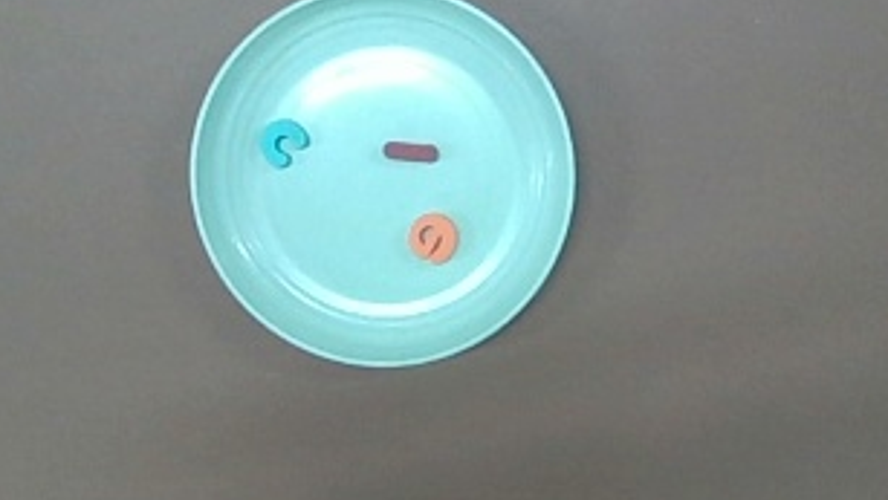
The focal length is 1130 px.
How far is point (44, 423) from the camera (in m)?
0.618
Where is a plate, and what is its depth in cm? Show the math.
Location: (383, 143)
Edges: (192, 174), (574, 174)
Span in the image = 574 - 192 = 382 px
Actual span ~ 19.6 cm
Distance = focal length * actual span / span in the image = 1130 * 19.6 / 382 = 58.0 cm
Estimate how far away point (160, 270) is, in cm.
60.6
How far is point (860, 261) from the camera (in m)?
0.600
